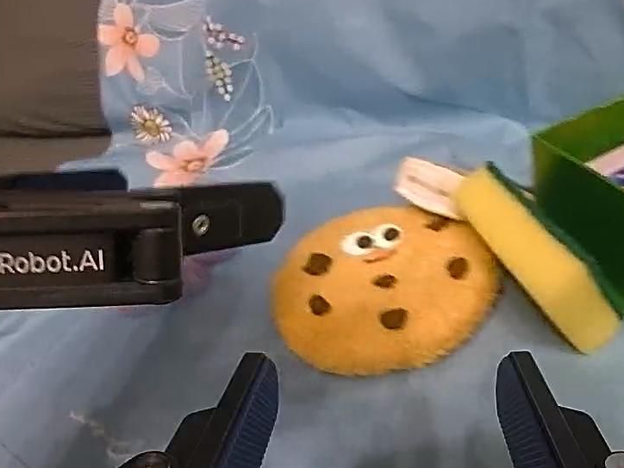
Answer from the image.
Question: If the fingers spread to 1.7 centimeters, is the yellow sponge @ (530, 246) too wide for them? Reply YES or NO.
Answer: YES

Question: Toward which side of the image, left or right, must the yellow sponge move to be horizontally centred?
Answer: left

